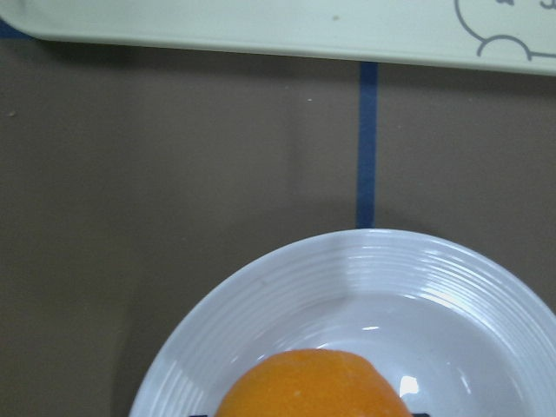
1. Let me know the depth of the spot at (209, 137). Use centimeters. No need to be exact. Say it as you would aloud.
twenty-two centimetres
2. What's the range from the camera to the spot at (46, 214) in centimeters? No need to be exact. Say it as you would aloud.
twenty-one centimetres
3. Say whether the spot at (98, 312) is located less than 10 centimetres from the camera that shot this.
no
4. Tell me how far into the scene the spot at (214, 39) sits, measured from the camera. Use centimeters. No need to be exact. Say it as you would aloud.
twenty-two centimetres
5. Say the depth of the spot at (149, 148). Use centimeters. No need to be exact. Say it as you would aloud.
twenty-two centimetres
